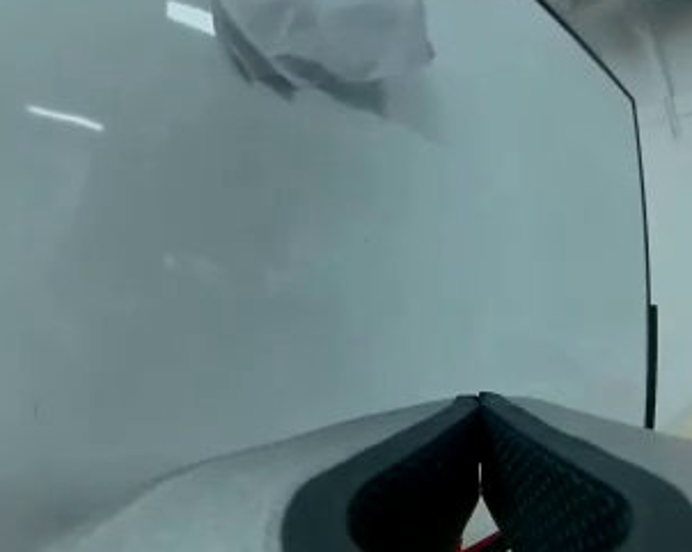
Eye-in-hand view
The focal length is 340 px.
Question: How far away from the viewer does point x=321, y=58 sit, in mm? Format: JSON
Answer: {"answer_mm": 284}

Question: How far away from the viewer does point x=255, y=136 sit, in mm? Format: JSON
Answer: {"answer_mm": 278}

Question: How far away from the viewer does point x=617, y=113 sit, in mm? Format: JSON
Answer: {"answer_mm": 585}

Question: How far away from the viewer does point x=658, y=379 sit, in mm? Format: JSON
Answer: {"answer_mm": 1174}

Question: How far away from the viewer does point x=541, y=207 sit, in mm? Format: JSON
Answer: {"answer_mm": 434}

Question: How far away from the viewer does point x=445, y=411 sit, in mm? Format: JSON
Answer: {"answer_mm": 106}

